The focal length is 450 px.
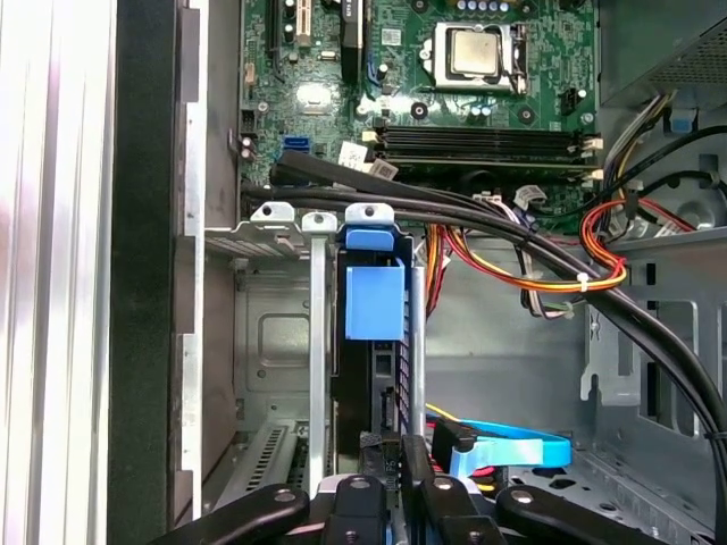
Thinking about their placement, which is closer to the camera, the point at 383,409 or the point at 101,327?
the point at 383,409

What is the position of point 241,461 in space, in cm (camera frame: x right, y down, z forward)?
(-6.4, 9.5, 23.3)

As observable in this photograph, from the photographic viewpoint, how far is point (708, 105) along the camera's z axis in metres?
0.317

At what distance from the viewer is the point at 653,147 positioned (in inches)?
12.70

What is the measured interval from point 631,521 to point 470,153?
0.227 m

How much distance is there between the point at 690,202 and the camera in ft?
1.064

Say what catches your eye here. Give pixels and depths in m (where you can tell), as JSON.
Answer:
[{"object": "metal drive cage", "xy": [273, 215], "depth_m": 0.158}, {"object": "blue data cable", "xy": [511, 444]}, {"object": "disk", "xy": [373, 300], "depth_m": 0.159}]

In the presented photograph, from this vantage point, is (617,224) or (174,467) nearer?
(174,467)

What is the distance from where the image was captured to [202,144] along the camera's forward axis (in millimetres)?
149

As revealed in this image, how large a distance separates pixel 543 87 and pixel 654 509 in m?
0.262

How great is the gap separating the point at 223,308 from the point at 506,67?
0.805 feet

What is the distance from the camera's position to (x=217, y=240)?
19.0cm

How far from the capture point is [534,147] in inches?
11.89

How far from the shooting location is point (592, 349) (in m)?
0.265

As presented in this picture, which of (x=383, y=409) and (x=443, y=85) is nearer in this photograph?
(x=383, y=409)

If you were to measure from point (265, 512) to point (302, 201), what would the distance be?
169 mm

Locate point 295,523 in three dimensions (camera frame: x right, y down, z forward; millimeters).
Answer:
(-15, 55, 100)

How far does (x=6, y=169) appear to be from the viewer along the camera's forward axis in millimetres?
306
